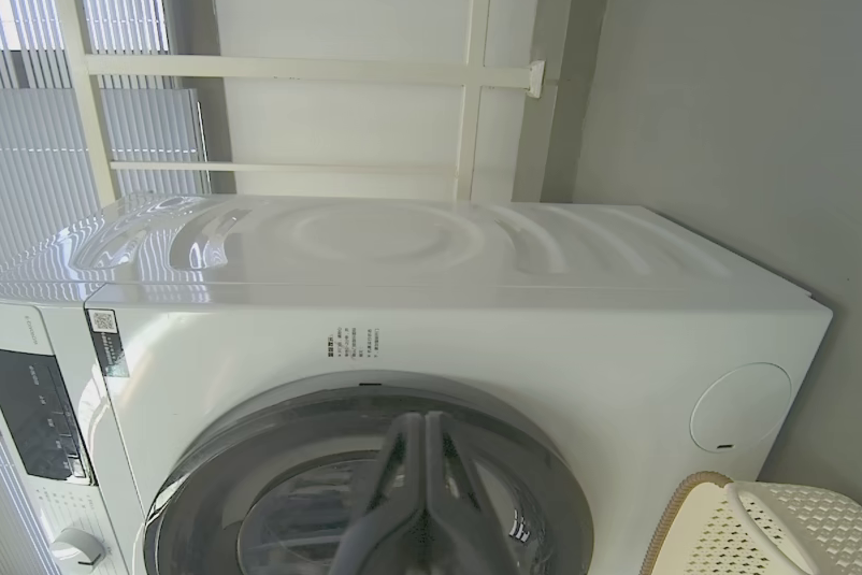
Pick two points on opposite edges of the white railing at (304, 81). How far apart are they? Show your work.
True size ≈ 86.9 cm
Edges: (71, 81), (542, 81)
Apparent size = 542 - 71 = 471 px
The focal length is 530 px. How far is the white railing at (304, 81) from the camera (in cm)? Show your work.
Distance = focal length × true size / apparent size = 530 × 86.9 / 471 = 97.8 cm
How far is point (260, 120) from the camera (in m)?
1.071
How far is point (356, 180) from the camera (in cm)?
112.8
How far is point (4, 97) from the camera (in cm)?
95.9
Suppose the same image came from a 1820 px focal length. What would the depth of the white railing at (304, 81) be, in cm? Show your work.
Distance = focal length × true size / apparent size = 1820 × 86.9 / 471 = 335.8 cm
